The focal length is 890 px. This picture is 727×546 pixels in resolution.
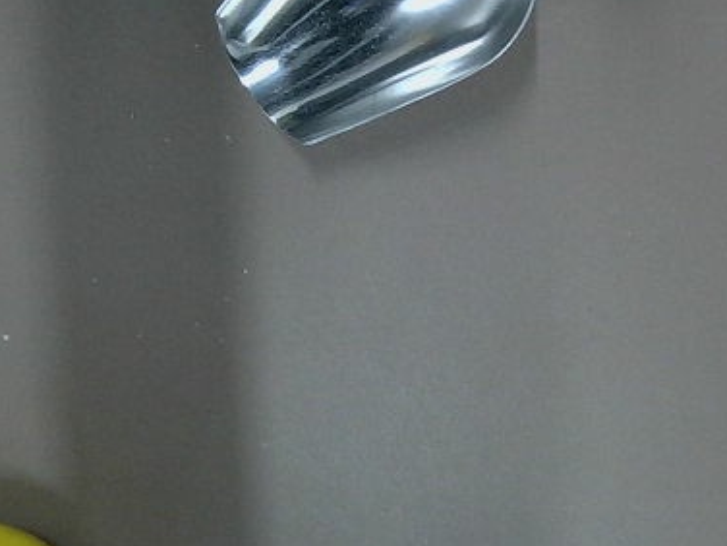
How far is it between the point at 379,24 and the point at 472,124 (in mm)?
64

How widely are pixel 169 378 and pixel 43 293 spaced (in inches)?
2.76

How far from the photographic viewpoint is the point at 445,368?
1.412ft

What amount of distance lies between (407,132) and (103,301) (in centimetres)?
16.3

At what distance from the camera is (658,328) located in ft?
1.368

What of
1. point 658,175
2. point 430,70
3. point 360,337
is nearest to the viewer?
point 430,70

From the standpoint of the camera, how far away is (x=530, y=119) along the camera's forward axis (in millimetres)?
401

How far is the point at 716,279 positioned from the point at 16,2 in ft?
1.127

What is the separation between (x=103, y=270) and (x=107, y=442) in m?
0.085

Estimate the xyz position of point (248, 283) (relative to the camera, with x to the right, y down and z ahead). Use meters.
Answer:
(-0.053, 0.005, 0.429)

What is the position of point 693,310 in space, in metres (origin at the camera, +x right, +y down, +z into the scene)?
(0.157, 0.018, 0.414)

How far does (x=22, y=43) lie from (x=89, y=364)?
15.1 centimetres

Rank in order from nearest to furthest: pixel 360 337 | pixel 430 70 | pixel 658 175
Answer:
pixel 430 70 < pixel 658 175 < pixel 360 337

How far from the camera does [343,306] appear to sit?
0.428 m

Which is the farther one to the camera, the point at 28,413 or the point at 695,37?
the point at 28,413

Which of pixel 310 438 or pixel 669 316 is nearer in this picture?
pixel 669 316

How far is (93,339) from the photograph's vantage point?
0.442 meters

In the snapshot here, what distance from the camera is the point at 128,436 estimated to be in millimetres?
451

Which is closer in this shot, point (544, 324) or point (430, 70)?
point (430, 70)

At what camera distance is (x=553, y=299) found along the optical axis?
1.373 ft

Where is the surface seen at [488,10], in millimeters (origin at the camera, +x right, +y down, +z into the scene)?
(51, -108, 362)

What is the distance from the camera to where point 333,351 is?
0.433 m

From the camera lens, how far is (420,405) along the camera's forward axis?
1.428 feet
